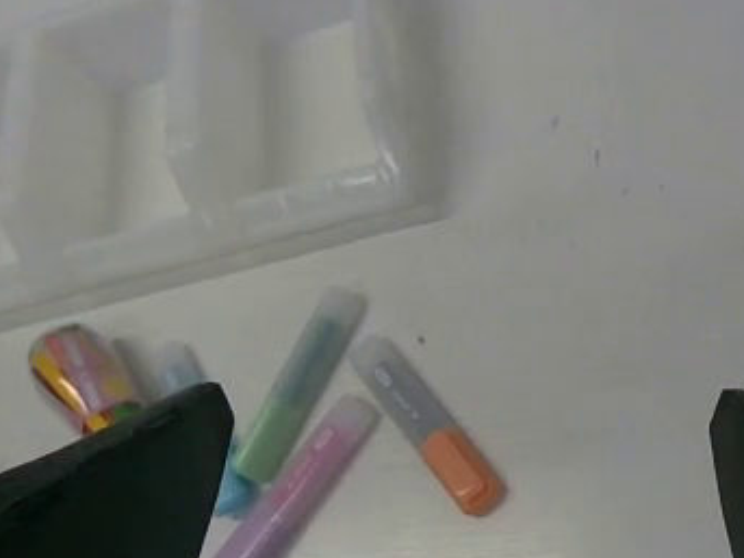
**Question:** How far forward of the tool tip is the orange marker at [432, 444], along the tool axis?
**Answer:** 147 mm.

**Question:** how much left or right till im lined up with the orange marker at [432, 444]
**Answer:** Left 30 mm.

